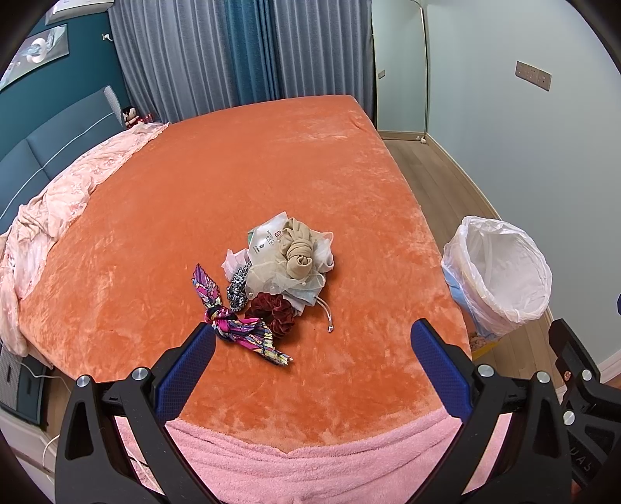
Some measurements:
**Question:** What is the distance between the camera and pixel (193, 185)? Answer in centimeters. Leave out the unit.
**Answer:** 69.3

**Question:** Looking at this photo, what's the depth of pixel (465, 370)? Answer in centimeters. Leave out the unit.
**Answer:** 6.8

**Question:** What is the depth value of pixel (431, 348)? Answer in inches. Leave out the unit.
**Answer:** 3.5

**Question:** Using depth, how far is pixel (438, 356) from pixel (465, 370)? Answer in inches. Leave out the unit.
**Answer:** 0.6

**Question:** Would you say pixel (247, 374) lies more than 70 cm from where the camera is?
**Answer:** no

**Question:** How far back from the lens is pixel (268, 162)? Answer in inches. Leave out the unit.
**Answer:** 28.6

